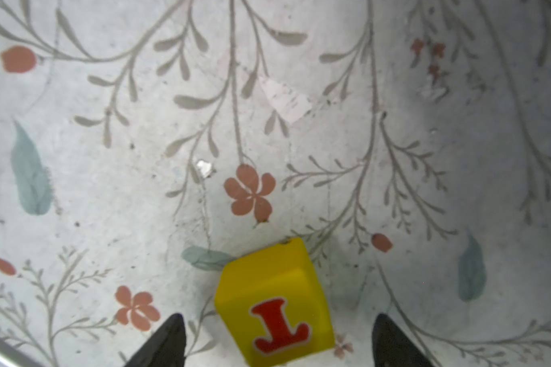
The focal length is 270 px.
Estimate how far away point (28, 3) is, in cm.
7.6
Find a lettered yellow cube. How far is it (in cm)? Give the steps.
Position in the image: (270, 298)
Edges: (226, 324), (322, 289)
Size in pixels = sqrt((322 - 226)^2 + (324 - 289)^2) = 102 px
Actual size ≈ 3.0 cm
Depth = focal length * actual size / size in pixels = 270 * 3.0 / 102 = 7.9 cm
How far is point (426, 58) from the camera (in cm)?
7.9
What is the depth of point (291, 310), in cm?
8.1
